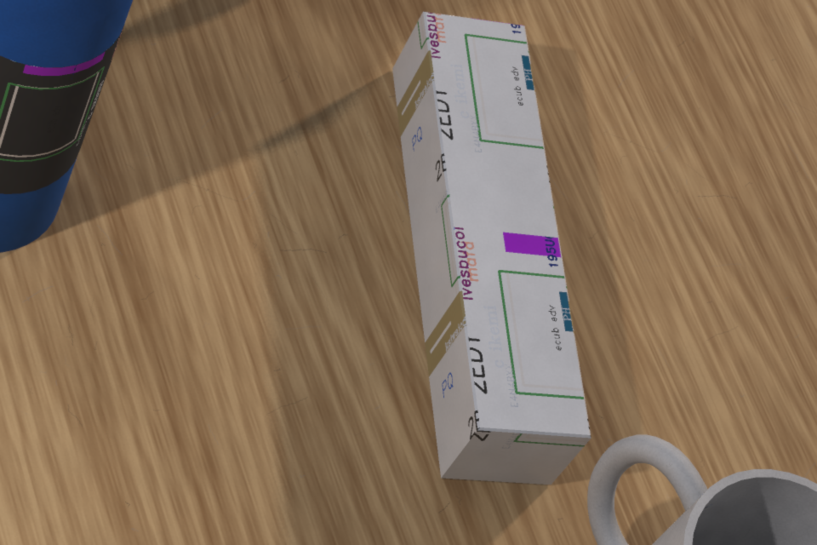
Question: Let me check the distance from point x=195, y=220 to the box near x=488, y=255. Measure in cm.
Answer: 11.4 cm

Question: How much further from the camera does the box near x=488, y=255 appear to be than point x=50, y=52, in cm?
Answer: 12.2 cm

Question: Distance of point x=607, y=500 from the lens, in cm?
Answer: 75.9 cm

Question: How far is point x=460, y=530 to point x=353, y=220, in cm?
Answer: 13.7 cm

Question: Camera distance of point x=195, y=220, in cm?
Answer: 81.2 cm

